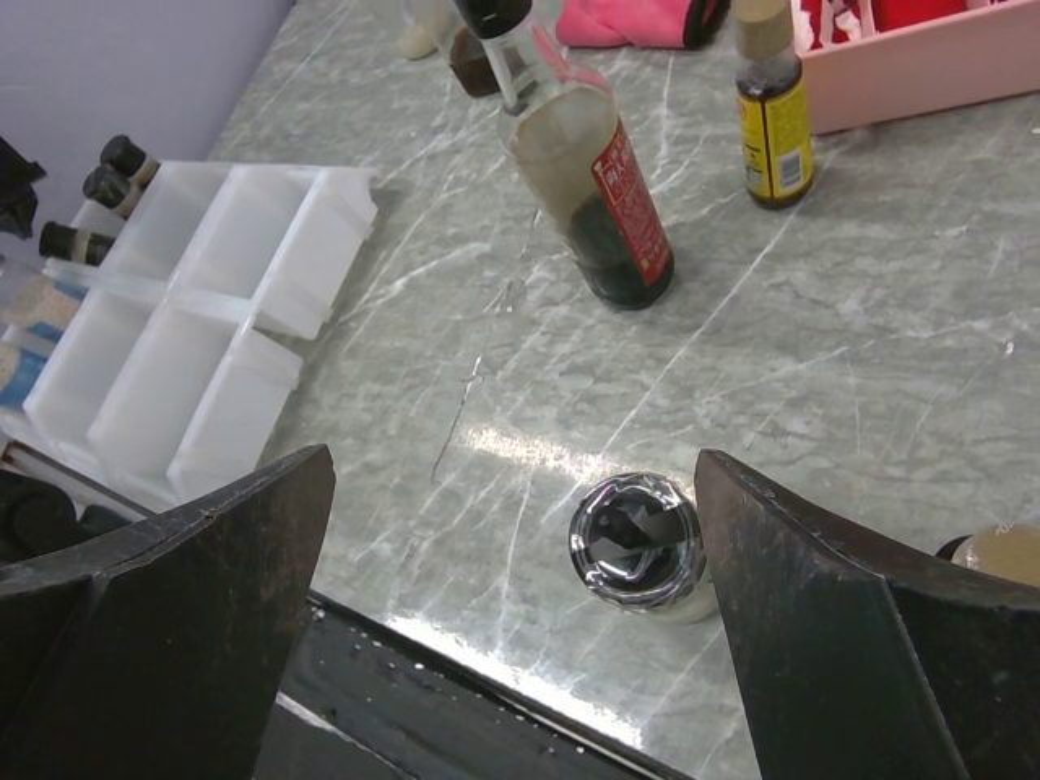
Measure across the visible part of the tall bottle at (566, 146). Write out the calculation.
True span: about 5.8 cm
Endpoints: (519, 165), (622, 126)
Apparent span = sqrt((622 - 519)^2 + (165 - 126)^2) = 110 px
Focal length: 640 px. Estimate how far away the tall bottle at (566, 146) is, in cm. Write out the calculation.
Depth = focal length * true span / apparent span = 640 * 5.8 / 110 = 33.7 cm
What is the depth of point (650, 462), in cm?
41.8
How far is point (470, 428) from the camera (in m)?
0.484
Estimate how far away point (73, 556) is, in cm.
8.4
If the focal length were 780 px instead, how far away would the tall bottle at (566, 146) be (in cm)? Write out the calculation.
Depth = focal length * true span / apparent span = 780 * 5.8 / 110 = 41.1 cm
